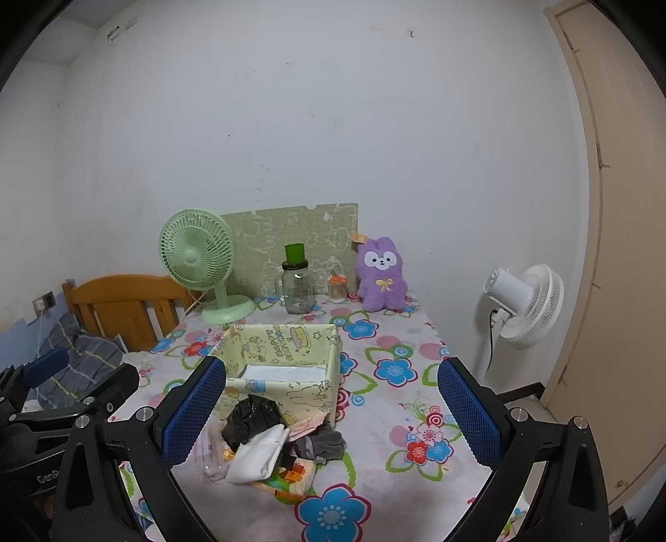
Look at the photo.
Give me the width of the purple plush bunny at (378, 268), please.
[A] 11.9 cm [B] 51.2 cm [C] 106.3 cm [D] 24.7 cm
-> A
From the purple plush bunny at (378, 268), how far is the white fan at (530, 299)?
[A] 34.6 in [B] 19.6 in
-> B
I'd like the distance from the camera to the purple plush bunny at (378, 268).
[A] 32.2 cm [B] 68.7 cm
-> B
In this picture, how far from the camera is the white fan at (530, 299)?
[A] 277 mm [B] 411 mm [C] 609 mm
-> C
